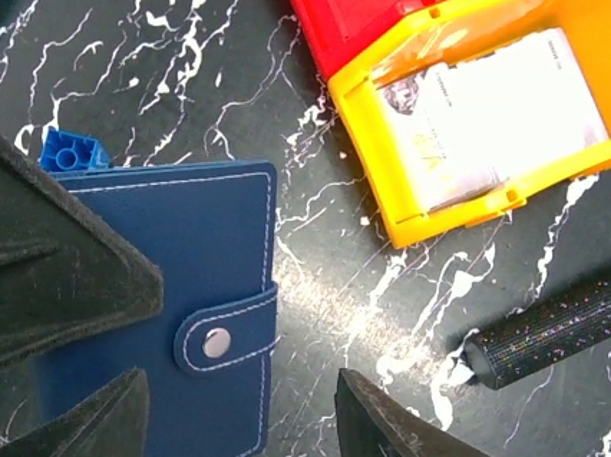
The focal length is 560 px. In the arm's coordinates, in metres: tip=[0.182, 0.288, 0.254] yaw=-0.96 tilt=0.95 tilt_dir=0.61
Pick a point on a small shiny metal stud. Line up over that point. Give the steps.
Small shiny metal stud: pixel (218, 340)
Spot straight below the gripper: (241, 381)
Offset right in the image ≈ -0.007 m
Offset up in the image ≈ 0.012 m
Image right, in the arm's axes = (cos(yaw), sin(yaw)) = (cos(-0.96), sin(-0.96)) = (0.574, -0.819)
Image up, in the arm's axes = (-sin(yaw), cos(yaw)) = (0.819, 0.574)
Move = offset right × image right + offset up × image up = -0.007 × (0.574, -0.819) + 0.012 × (0.819, 0.574) = (0.006, 0.013) m
Goal = tip + move = (0.182, 0.288) + (0.006, 0.013) = (0.188, 0.301) m
Distance to move = √(0.006² + 0.013²) = 0.014 m
Lined up before moving (within 0.02 m)? 0.014 < 0.02, so yes
